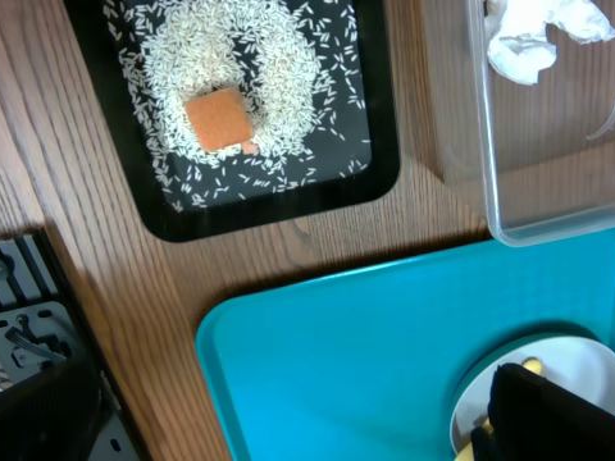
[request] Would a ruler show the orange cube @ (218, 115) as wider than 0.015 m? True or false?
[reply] True.
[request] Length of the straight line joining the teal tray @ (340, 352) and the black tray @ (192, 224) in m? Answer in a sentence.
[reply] They're about 0.18 m apart.
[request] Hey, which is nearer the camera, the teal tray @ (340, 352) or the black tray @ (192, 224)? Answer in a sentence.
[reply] The black tray is nearer the lens.
